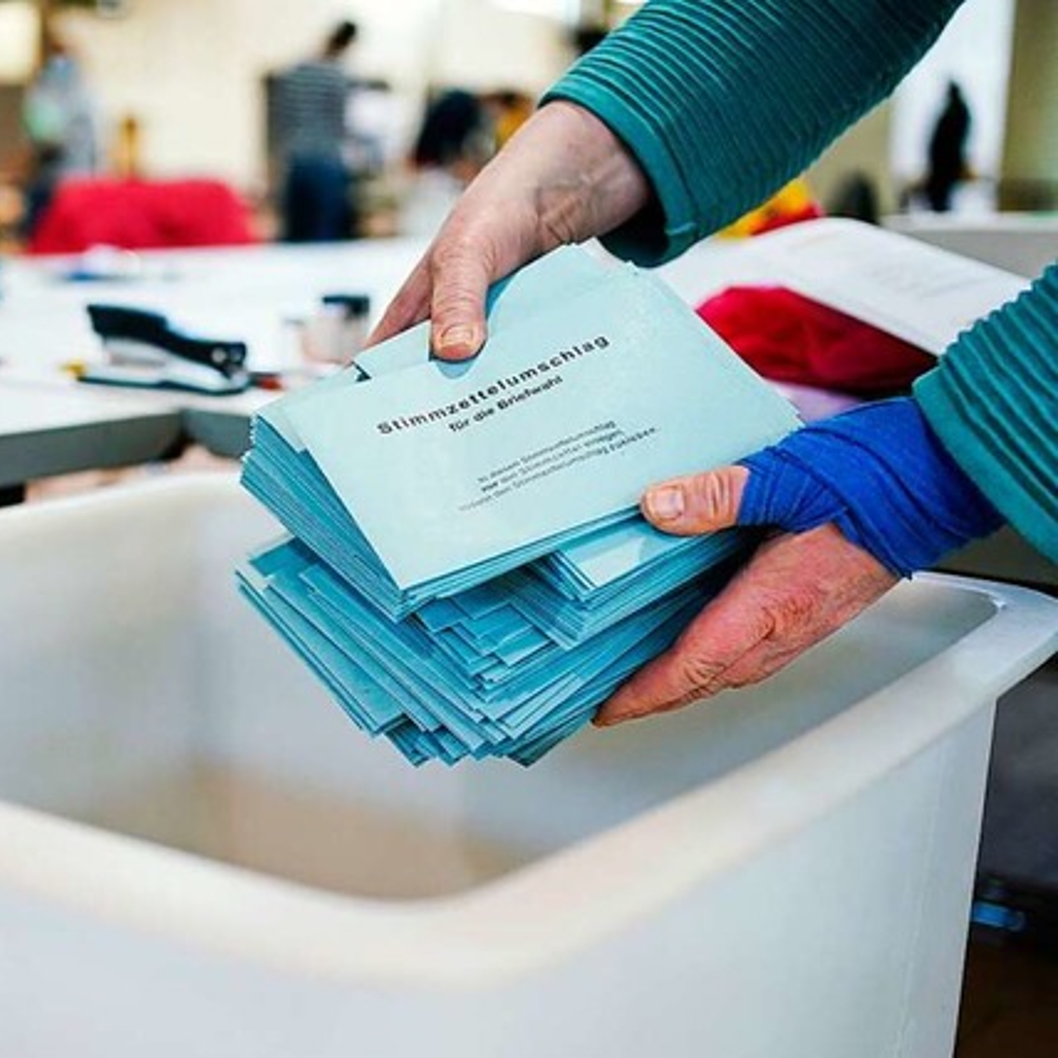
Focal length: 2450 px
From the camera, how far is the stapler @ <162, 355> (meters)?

1.99m

